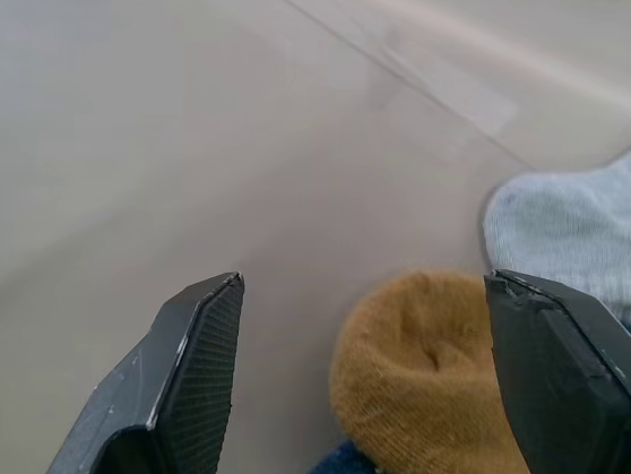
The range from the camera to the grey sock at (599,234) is 15.0 centimeters.
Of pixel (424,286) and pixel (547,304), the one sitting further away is pixel (424,286).
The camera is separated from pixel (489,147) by 19.3 centimeters.
